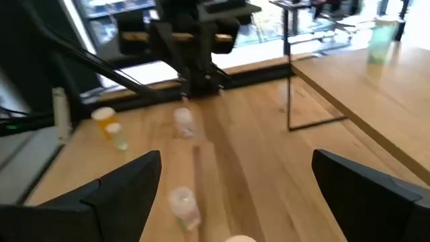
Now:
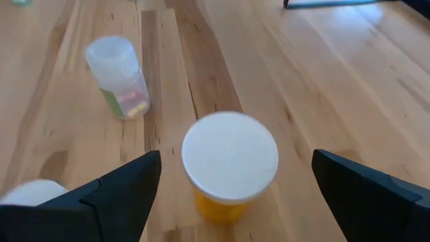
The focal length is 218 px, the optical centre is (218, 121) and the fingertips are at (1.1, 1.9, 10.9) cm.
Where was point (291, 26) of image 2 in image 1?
[293, 145]
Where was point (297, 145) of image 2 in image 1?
out of view
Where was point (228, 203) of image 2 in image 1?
out of view
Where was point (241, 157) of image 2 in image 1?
out of view
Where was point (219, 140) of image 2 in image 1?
out of view
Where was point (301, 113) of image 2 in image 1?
[300, 222]
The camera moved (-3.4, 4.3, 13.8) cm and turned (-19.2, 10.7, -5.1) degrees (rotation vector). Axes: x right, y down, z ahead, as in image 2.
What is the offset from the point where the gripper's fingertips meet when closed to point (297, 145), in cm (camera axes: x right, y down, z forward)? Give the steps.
In image 1: out of view, so can't triangulate
Estimated depth ~ 18.2 cm
Right of the camera = (x - centre x) * depth / focal length = (297 - 218) * 18.2 / 218 = 6.6 cm
Down from the camera = (y - centre y) * depth / focal length = (145 - 121) * 18.2 / 218 = 2.0 cm
From the fingertips = (right, down, depth) - fingertips = (6.6, 2.0, 18.2) - (1.1, 1.9, 10.9) = (5.5, 0.1, 7.3) cm
Would closing now pinch that exact spot? no
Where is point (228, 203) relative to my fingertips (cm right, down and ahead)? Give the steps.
In image 1: out of view, so can't triangulate
Estimated depth ~ 9.2 cm
Right of the camera = (x - centre x) * depth / focal length = (228 - 218) * 9.2 / 218 = 0.4 cm
Down from the camera = (y - centre y) * depth / focal length = (203 - 121) * 9.2 / 218 = 3.5 cm
From the fingertips = (right, down, depth) - fingertips = (0.4, 3.5, 9.2) - (1.1, 1.9, 10.9) = (-0.7, 1.6, -1.7) cm
Would closing now pinch that exact spot? yes
